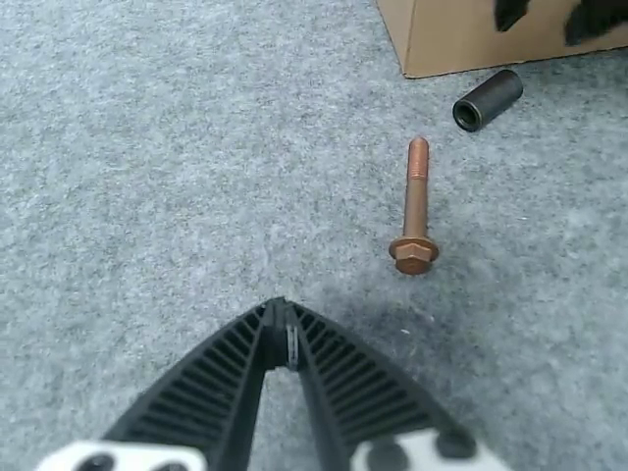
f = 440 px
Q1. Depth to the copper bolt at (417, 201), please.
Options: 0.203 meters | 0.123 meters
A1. 0.203 meters

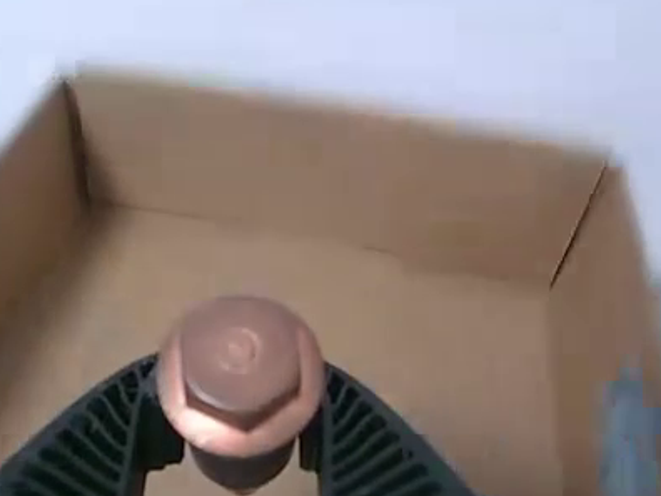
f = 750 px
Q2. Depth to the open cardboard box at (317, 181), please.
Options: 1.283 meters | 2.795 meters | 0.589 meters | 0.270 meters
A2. 0.270 meters

